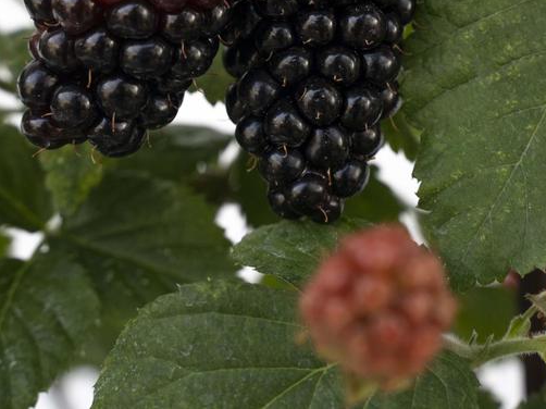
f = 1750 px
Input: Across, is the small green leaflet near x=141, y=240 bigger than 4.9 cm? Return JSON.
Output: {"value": false}
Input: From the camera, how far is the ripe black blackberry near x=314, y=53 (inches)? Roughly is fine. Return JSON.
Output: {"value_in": 8}
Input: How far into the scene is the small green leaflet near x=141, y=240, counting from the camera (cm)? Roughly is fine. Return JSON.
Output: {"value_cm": 27}
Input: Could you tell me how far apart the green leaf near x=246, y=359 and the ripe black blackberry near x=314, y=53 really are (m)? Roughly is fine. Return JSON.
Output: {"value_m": 0.04}
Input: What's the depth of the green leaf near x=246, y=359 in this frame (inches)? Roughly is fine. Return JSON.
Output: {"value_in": 8}
